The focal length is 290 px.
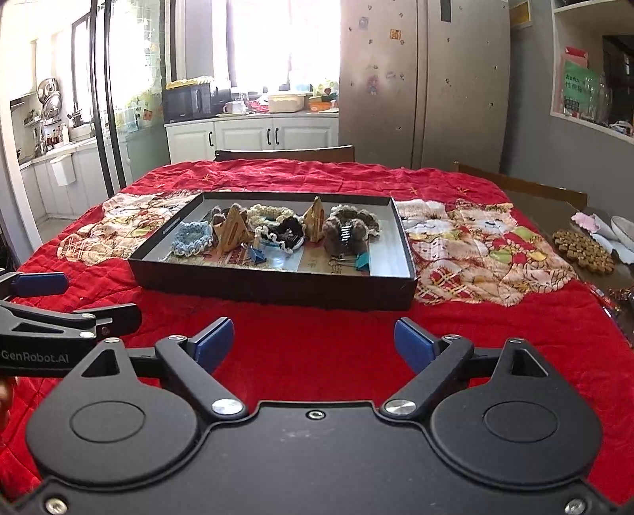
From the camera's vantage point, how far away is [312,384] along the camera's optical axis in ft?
0.694

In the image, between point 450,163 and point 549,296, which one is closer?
point 549,296

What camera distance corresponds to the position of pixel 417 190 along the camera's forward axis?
0.570 m

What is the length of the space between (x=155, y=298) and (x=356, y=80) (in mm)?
1377

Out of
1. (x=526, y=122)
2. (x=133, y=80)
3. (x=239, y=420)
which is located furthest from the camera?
(x=133, y=80)

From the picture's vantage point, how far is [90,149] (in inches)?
74.62

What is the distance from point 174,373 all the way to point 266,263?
0.282m

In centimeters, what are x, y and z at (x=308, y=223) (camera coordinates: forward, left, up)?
(37.9, 0.8, 3.3)

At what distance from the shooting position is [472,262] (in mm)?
349

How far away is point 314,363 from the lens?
23.0 cm

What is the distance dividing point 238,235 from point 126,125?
2002 millimetres

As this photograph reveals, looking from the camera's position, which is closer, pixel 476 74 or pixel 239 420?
pixel 239 420

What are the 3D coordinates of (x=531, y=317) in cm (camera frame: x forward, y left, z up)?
(25.5, -23.9, -7.5)

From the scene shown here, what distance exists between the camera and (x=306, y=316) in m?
0.278

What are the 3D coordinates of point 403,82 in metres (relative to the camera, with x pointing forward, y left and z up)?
(1.236, -0.433, 0.817)

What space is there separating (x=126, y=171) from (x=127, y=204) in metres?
1.607

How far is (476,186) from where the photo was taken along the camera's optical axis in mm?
592

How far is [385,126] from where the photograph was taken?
4.495ft

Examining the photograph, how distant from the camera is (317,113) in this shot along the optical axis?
1.748 metres

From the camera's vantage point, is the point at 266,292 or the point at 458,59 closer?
the point at 266,292

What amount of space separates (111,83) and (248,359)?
2.048 meters

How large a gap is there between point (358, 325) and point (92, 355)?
232 millimetres

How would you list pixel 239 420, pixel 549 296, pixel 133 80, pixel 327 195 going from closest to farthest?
pixel 239 420
pixel 549 296
pixel 327 195
pixel 133 80
